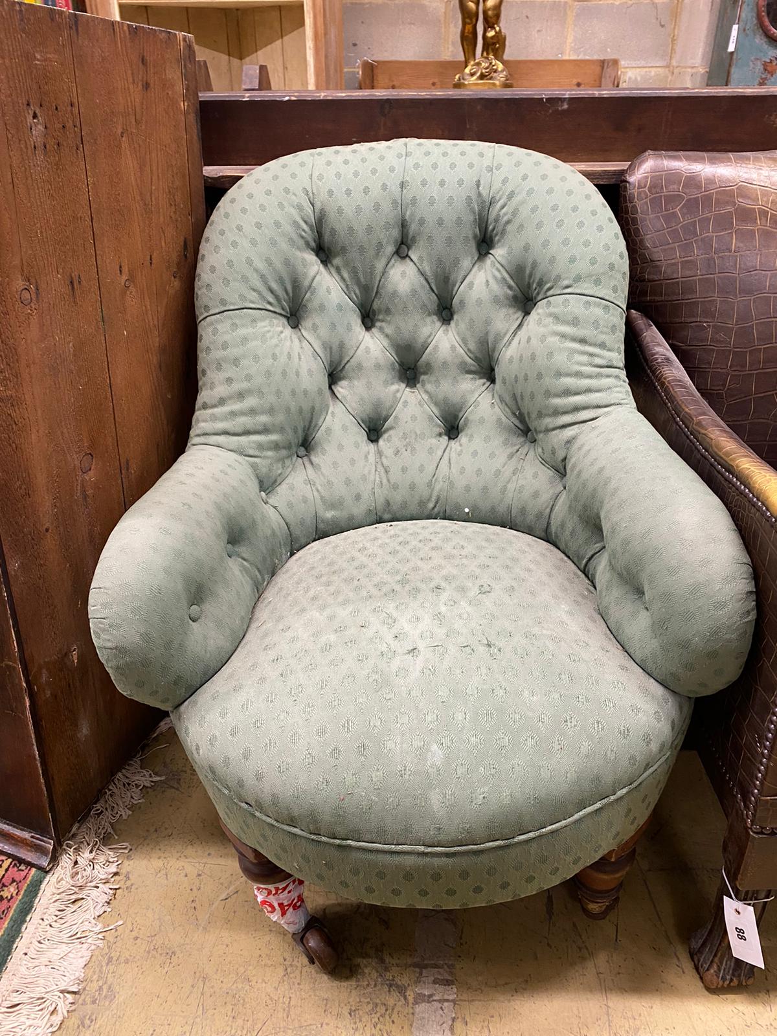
Q1. Do you think point x=711, y=219 or the round seat cushion is closer to the camera?
A. the round seat cushion
B. point x=711, y=219
A1. A. the round seat cushion

Q2. Could you estimate how far the white paper tag is from the camera?
A. 211.5 cm
B. 101.5 cm
A2. B. 101.5 cm

Q3. Say which is nearer to the lens: point x=52, y=304 or the tufted chair back near x=417, y=409.
A. point x=52, y=304
B. the tufted chair back near x=417, y=409
A3. A. point x=52, y=304

Q4. distance camera point x=220, y=408
A. 47.9 cm
B. 119.5 cm
C. 75.7 cm
D. 188.8 cm
A4. B. 119.5 cm

